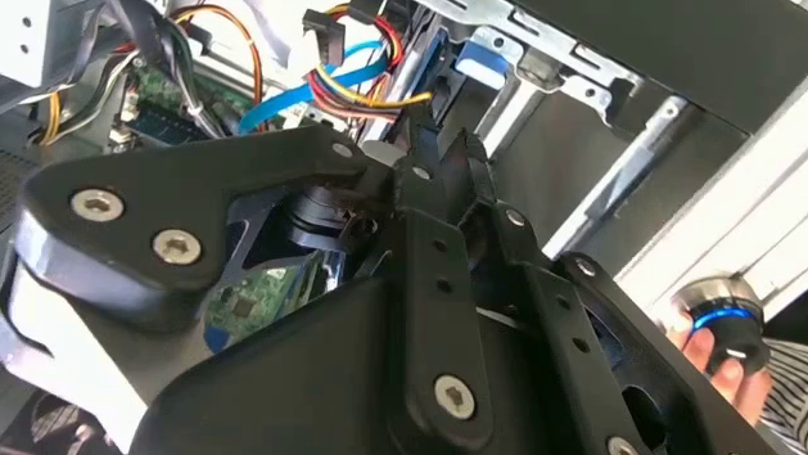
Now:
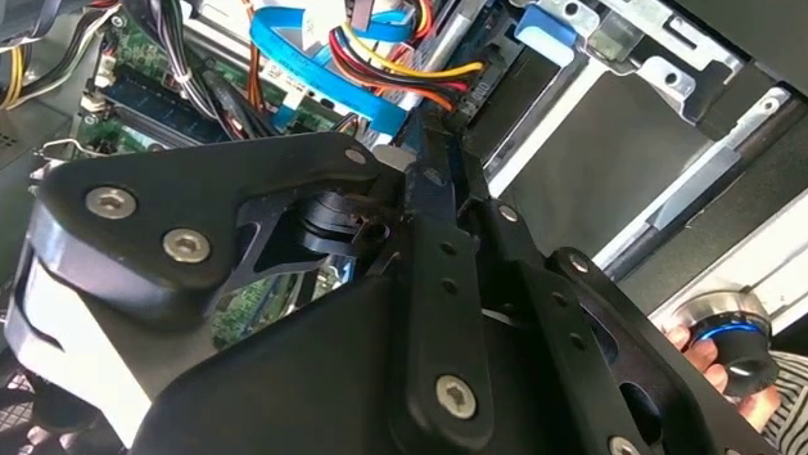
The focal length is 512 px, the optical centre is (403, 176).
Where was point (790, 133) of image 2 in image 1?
[689, 133]
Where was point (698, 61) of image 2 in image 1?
[604, 79]
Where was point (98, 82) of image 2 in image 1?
[123, 117]
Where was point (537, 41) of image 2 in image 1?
[473, 72]
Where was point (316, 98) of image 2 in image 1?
[316, 119]
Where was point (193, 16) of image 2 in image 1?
[203, 52]
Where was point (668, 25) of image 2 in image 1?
[574, 51]
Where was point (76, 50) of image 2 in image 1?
[103, 90]
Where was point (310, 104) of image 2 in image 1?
[311, 125]
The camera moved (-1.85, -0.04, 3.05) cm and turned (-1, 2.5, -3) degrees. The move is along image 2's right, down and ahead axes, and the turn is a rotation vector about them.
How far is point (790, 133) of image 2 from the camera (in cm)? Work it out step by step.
Same point in image 1: (689, 133)
Lens distortion: small
Corrected for the turn = (689, 133) rotated by (1, -2.5, 3) degrees = (663, 139)
Disparity in x = 663 - 790 = -127 px
Pixels from centre = 663 - 403 = 260 px
Depth = (focal length · move right - pixels from centre · move ahead) / disparity = (512 · (-1.85) - 260 · 3.05) / (-127) = (-947.2 - 793) / (-127) = -1740.2 / (-127) = 13.7 cm
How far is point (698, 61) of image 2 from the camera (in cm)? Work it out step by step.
Same point in image 1: (604, 79)
Lens distortion: small
Corrected for the turn = (604, 79) rotated by (1, -2.5, 3) degrees = (584, 81)
Disparity in x = 584 - 698 = -114 px
Pixels from centre = 584 - 403 = 181 px
Depth = (focal length · move right - pixels from centre · move ahead) / disparity = (512 · (-1.85) - 181 · 3.05) / (-114) = (-947.2 - 552.05) / (-114) = -1499.25 / (-114) = 13.2 cm
